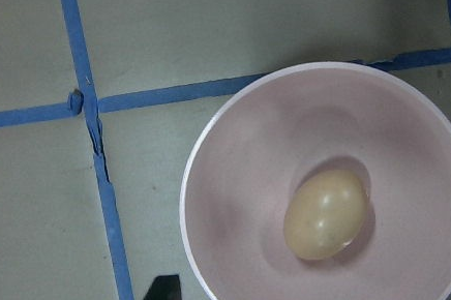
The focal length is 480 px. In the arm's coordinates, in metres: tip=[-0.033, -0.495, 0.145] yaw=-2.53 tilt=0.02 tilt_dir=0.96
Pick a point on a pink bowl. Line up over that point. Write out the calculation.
Pink bowl: pixel (308, 119)
Spot straight below the gripper: (313, 192)
Gap right in the picture ≈ -0.002 m
Gap up in the picture ≈ 0.038 m
Picture right, in the arm's axes = (cos(yaw), sin(yaw)) = (cos(-2.53), sin(-2.53)) = (-0.819, -0.574)
Picture up, in the arm's axes = (-sin(yaw), cos(yaw)) = (0.574, -0.819)
Move = gap right × picture right + gap up × picture up = -0.002 × (-0.819, -0.574) + 0.038 × (0.574, -0.819) = (0.023, -0.030) m
Target = tip + move = (-0.033, -0.495) + (0.023, -0.030) = (-0.010, -0.525) m
Distance to move = √(0.023² + (-0.030)²) = 0.038 m
Lined up before the move (within 0.02 m)? 0.038 ≥ 0.02, so no
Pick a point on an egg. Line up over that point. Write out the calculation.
Egg: pixel (327, 210)
Spot straight below the gripper: (313, 192)
Gap right in the picture ≈ 0.008 m
Gap up in the picture ≈ -0.009 m
Picture right, in the arm's axes = (cos(yaw), sin(yaw)) = (cos(-2.53), sin(-2.53)) = (-0.819, -0.574)
Picture up, in the arm's axes = (-sin(yaw), cos(yaw)) = (0.574, -0.819)
Move = gap right × picture right + gap up × picture up = 0.008 × (-0.819, -0.574) + (-0.009) × (0.574, -0.819) = (-0.012, 0.003) m
Target = tip + move = (-0.033, -0.495) + (-0.012, 0.003) = (-0.045, -0.492) m
Distance to move = √((-0.012)² + 0.003²) = 0.012 m
Lined up before the move (within 0.02 m)? 0.012 < 0.02, so yes
